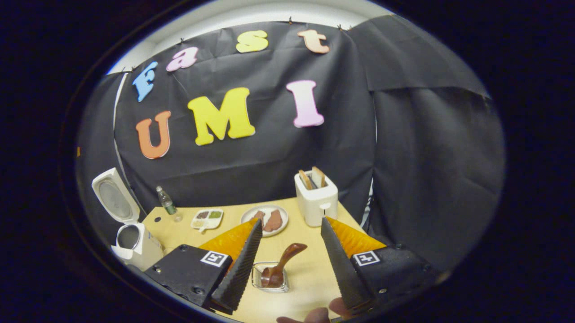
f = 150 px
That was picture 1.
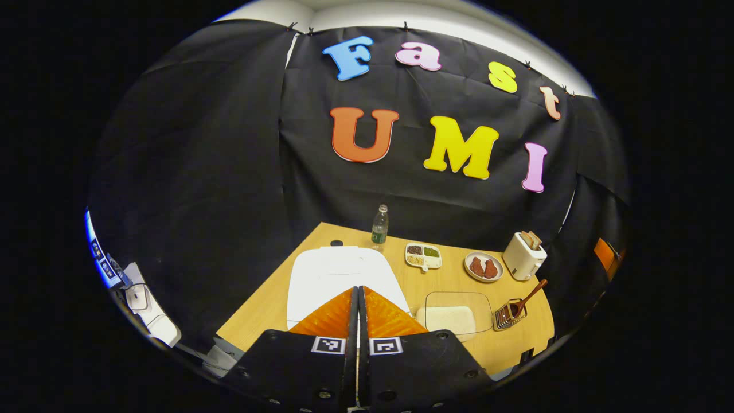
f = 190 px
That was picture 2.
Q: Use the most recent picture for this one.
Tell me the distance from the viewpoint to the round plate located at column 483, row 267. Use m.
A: Looks like 0.55m.
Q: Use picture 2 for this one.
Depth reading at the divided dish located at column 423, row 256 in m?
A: Depth: 0.63m.
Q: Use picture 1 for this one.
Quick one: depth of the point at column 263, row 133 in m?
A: Somewhere near 0.74m.
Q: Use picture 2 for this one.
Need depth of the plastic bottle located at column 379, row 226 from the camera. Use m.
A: 0.62m or so.
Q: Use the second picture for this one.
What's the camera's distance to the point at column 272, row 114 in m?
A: Looks like 0.67m.
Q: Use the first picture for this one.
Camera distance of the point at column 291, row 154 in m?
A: Looks like 0.79m.
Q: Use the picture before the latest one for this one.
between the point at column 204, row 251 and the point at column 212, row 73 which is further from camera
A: The point at column 212, row 73 is farther.
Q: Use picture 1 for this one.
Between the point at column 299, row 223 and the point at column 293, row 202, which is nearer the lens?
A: The point at column 299, row 223.
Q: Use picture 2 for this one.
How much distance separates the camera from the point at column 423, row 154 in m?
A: It's about 0.73m away.
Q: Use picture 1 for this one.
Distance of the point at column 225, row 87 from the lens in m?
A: Approximately 0.64m.
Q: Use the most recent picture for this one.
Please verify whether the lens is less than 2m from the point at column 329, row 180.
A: yes
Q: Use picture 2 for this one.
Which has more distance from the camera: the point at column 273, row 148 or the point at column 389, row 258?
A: The point at column 273, row 148, I'd say.
